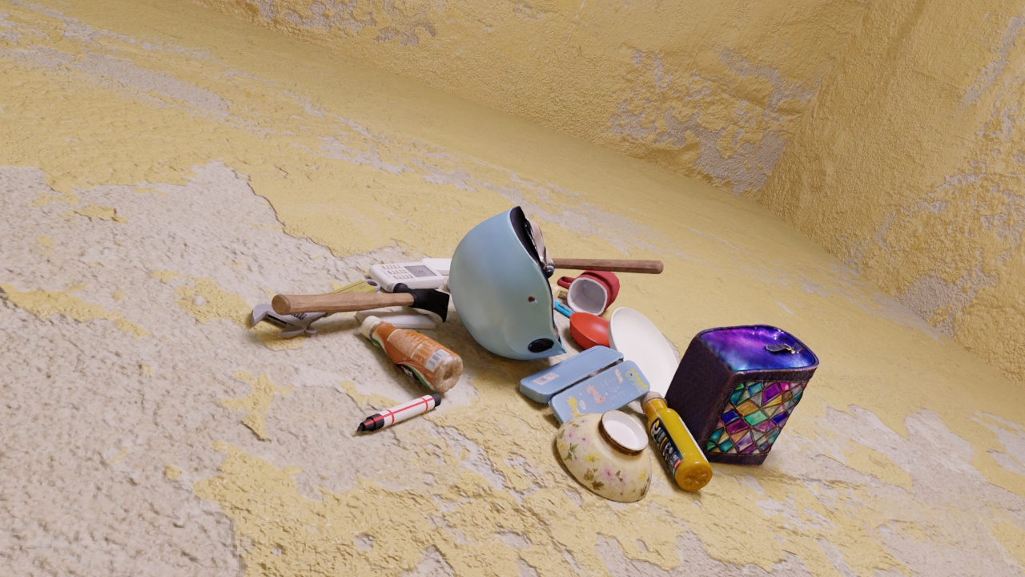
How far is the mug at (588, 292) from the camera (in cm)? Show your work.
Edges: (558, 284), (619, 284)
True size across the view ≈ 12.6 cm
Size in pixels = 619 - 558 = 61 px
Focal length ≈ 730 px
Depth = focal length × true size / size in pixels = 730 × 12.6 / 61 = 150.8 cm
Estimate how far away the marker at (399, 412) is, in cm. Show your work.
Edges: (357, 429), (441, 398)
True size across the view ≈ 11.3 cm
Size in pixels = √((441 - 357)² + (429 - 398)²) = 90 px
Depth = focal length × true size / size in pixels = 730 × 11.3 / 90 = 91.7 cm
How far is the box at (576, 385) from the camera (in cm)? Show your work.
Edges: (519, 385), (649, 390)
True size across the view ≈ 20.1 cm
Size in pixels = √((649 - 519)² + (390 - 385)²) = 130 px
Depth = focal length × true size / size in pixels = 730 × 20.1 / 130 = 112.9 cm
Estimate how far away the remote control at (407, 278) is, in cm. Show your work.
Edges: (374, 280), (445, 275)
True size across the view ≈ 12.4 cm
Size in pixels = √((445 - 374)² + (280 - 275)²) = 71 px
Depth = focal length × true size / size in pixels = 730 × 12.4 / 71 = 127.5 cm
